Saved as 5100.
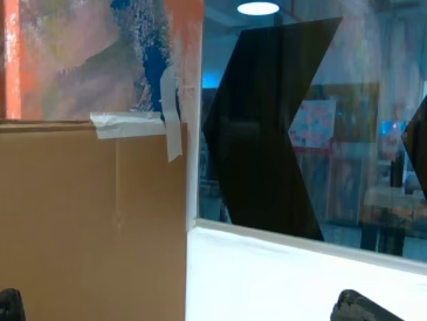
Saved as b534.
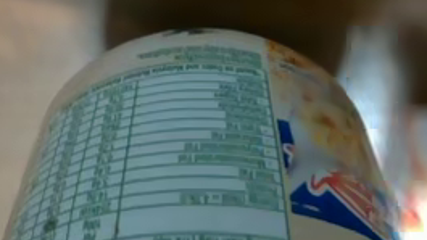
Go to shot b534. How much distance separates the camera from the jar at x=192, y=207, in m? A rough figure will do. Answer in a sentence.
It's about 0.07 m away.
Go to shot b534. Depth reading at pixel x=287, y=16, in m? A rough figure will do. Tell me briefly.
Somewhere near 0.12 m.
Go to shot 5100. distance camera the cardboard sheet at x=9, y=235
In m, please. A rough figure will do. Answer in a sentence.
It's roughly 0.51 m from the lens.
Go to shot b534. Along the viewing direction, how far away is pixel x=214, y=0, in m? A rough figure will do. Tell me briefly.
0.12 m.
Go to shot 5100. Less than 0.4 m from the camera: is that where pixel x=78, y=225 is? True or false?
false
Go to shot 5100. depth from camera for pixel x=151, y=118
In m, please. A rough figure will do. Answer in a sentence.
I'd say 0.76 m.
